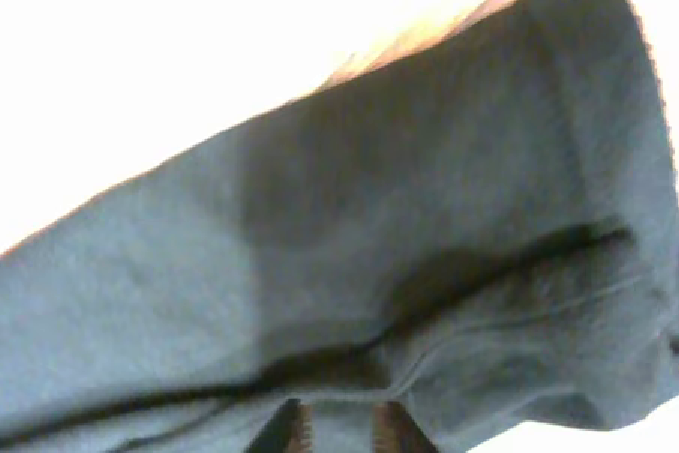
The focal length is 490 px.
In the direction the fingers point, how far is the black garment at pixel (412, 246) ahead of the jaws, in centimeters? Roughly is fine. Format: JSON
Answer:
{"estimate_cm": 6}
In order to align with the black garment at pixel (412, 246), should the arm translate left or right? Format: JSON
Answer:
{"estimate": "right"}
